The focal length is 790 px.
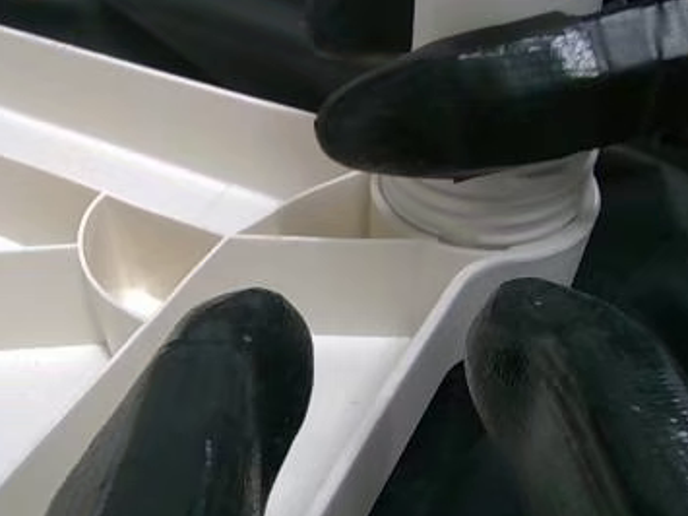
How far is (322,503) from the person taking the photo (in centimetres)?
12.1

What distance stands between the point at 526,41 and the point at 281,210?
0.071m

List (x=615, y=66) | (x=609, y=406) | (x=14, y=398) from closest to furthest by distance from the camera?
1. (x=609, y=406)
2. (x=615, y=66)
3. (x=14, y=398)

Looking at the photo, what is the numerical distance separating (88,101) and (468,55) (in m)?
0.126

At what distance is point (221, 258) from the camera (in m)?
0.165

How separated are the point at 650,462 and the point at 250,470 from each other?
33 mm

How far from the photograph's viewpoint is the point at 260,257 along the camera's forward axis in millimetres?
167

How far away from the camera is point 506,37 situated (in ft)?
0.417

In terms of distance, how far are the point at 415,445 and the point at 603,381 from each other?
0.093 m

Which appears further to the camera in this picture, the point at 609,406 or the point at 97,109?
the point at 97,109

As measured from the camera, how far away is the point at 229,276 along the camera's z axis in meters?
0.166

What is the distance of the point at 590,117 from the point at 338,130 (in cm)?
4.3

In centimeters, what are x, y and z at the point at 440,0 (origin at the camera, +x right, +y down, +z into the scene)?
(1.6, -4.4, 13.7)

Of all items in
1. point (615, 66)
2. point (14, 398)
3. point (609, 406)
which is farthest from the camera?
point (14, 398)

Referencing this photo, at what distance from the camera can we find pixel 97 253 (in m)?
0.175

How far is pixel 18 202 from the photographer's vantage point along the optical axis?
0.671ft

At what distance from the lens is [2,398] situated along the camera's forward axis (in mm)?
169

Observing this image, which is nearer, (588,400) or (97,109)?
(588,400)

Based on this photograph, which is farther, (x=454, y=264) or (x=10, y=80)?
(x=10, y=80)

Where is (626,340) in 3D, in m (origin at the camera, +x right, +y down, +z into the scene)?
(0.027, 0.008, 0.076)

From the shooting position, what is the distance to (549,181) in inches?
6.00

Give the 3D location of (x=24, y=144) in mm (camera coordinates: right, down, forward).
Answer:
(-88, -31, 215)
